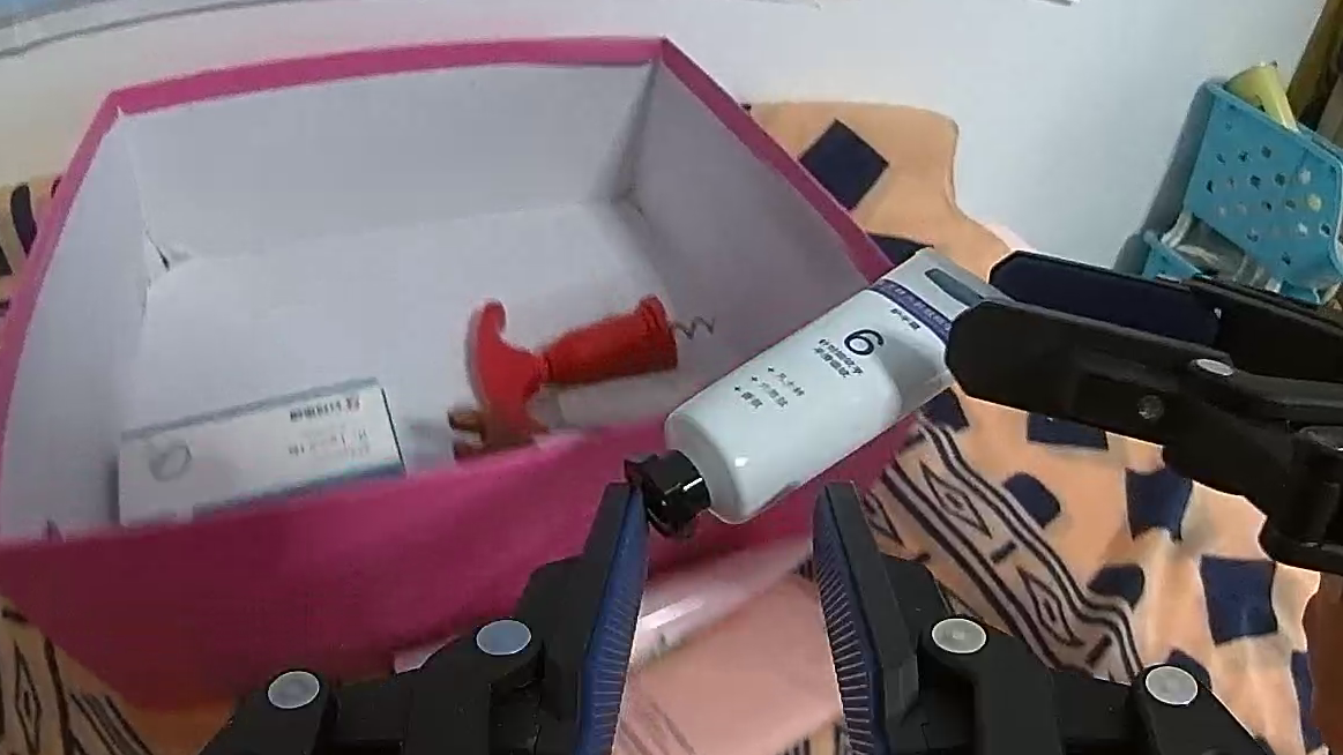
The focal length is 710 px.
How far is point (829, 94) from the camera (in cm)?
47.8
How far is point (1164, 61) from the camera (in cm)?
63.0
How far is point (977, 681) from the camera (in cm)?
6.9
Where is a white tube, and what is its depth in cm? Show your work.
Pixel: (825, 387)
Endpoints: (794, 333), (869, 441)
Size in pixels = sqrt((869 - 794)**2 + (441 - 333)**2) = 131 px
Actual size ~ 2.7 cm
Distance from the camera = focal length * actual size / size in pixels = 710 * 2.7 / 131 = 14.6 cm
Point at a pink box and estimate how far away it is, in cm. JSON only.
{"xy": [316, 548], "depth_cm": 13.6}
